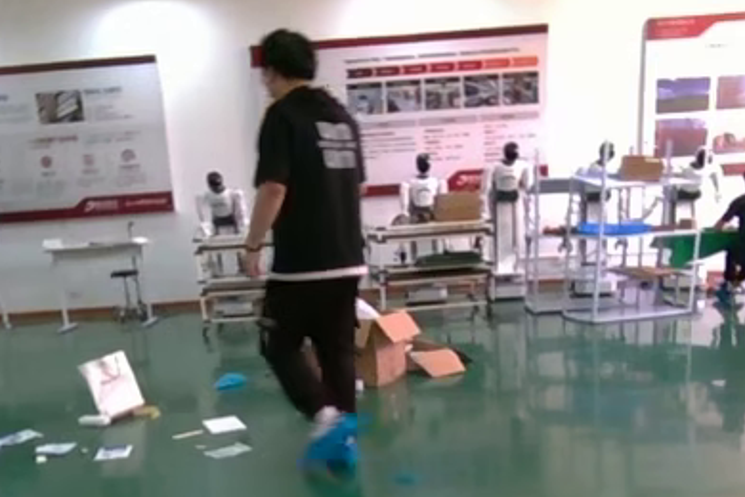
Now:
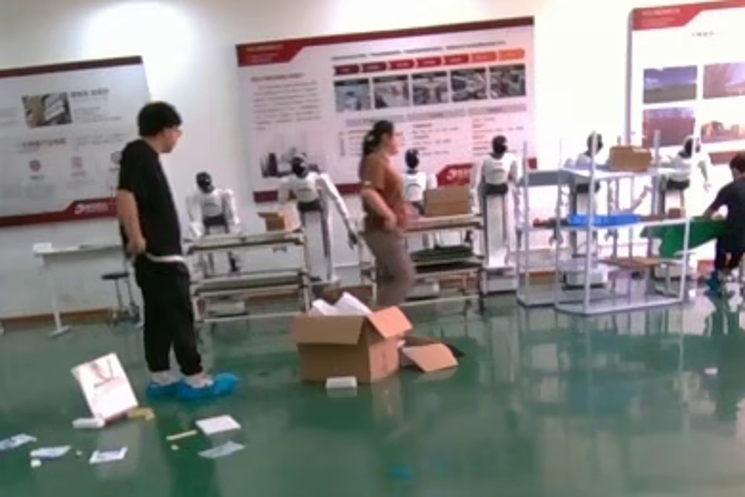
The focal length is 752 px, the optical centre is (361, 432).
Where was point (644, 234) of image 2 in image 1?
[654, 244]
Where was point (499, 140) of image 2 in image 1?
[511, 147]
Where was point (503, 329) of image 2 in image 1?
[510, 336]
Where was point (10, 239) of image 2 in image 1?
[20, 235]
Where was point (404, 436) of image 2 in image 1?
[409, 441]
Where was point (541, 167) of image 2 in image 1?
[552, 174]
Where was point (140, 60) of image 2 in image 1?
[154, 59]
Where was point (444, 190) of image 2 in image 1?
[454, 195]
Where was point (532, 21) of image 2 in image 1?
[546, 29]
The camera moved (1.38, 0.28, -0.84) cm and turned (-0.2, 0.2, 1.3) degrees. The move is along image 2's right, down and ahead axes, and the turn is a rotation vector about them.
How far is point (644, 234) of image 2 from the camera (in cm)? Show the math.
In image 1: (654, 244)
Lens distortion: small
Without the rotation = (654, 244) rotated by (0.2, -0.2, -1.3) degrees = (647, 235)
Disparity in x = 647 − 644 = 3 px, too small to triangulate
Depth by eye ≈ 659.6 cm
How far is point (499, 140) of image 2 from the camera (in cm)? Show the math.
In image 1: (511, 147)
Lens distortion: small
Without the rotation = (511, 147) rotated by (0.2, -0.2, -1.3) degrees = (502, 141)
Disparity in x = 502 − 499 = 3 px, too small to triangulate
Depth by eye ≈ 691.7 cm
